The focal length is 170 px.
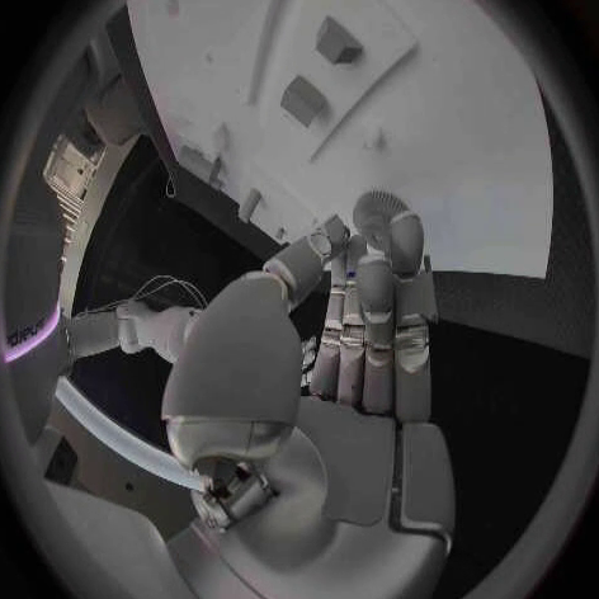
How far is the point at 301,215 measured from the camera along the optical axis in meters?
0.224

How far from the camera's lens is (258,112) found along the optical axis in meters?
0.114

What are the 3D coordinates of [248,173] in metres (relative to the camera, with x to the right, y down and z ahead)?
(-0.071, -0.138, 0.205)

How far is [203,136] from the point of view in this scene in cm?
15.2

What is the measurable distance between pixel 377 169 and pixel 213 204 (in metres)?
0.440

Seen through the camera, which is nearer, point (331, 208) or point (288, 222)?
point (331, 208)

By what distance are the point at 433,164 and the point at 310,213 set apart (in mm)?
156

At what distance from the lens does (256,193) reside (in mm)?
208

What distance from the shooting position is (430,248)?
0.141 m

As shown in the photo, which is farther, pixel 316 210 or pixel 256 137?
pixel 316 210

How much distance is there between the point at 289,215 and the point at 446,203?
0.191 metres

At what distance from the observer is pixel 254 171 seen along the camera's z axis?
192 mm

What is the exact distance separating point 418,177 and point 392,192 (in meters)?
0.027

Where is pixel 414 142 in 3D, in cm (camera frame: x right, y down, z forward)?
(7.2, -7.9, 7.6)

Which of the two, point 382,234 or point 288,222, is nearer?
point 382,234

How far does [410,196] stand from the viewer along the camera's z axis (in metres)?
0.110

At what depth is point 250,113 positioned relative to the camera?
0.118 m
